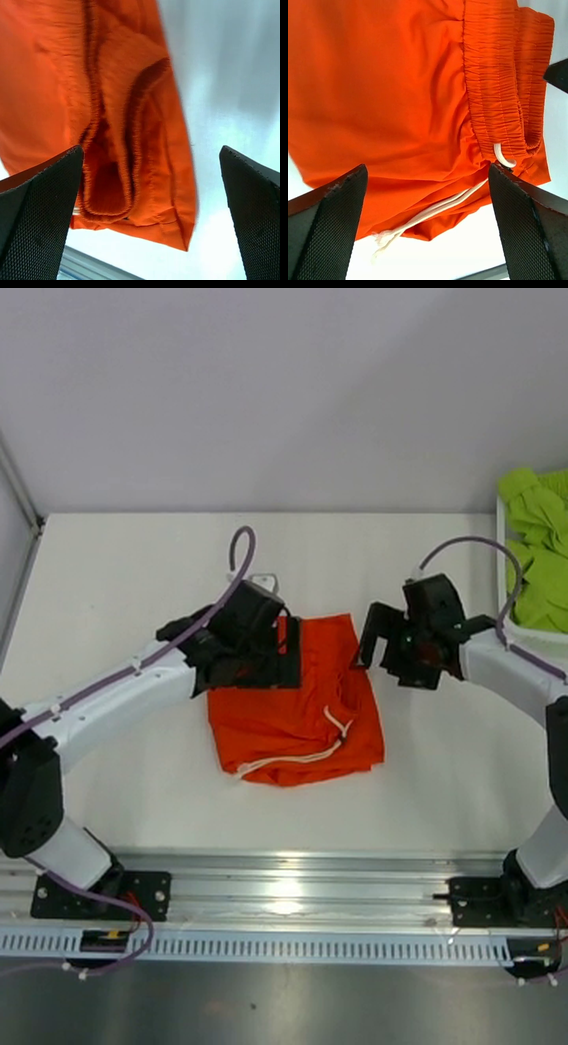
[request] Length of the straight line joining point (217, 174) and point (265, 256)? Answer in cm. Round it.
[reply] A string stretched from point (217, 174) to point (265, 256) would measure 13 centimetres.
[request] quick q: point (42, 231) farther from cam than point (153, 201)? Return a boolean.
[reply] false
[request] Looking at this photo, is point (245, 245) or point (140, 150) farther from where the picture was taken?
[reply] In this photo, of point (245, 245) and point (140, 150), the more distant one is point (140, 150).
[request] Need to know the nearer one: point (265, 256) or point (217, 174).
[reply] Of point (265, 256) and point (217, 174), nearest the camera position is point (265, 256).
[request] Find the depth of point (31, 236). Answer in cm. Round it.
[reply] Point (31, 236) has a depth from the camera of 9 centimetres.
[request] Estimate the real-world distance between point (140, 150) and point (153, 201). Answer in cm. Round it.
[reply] The 3D distance between point (140, 150) and point (153, 201) comes to 6 centimetres.
